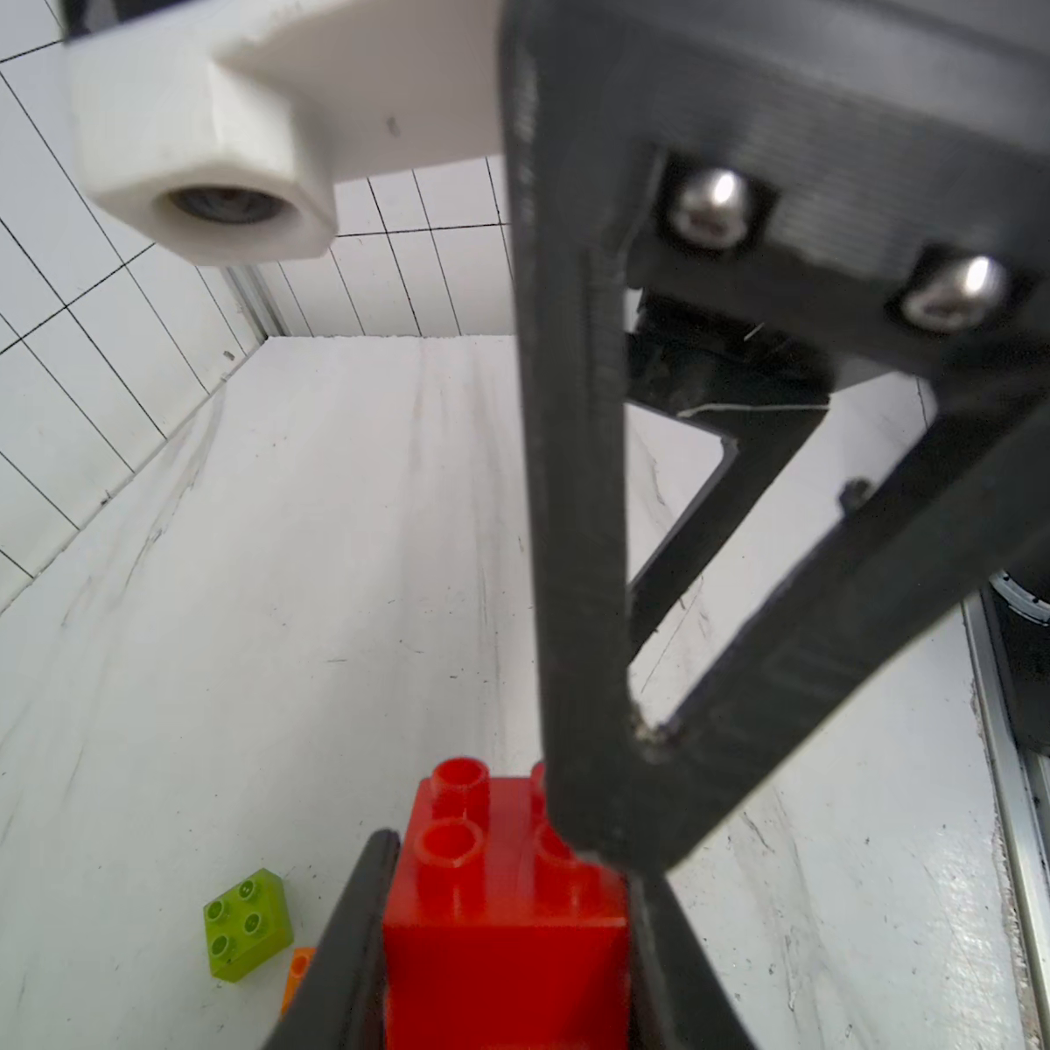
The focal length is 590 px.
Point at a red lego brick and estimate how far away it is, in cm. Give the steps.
Pixel: (501, 917)
Endpoints: (386, 904), (626, 904)
Size in pixels = 626 - 386 = 240 px
Physical size: about 2.9 cm
Distance from the camera = focal length * physical size / size in pixels = 590 * 2.9 / 240 = 7.1 cm
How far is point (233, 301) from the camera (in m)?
0.726
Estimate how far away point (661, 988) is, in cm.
6.6
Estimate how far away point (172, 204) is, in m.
0.088
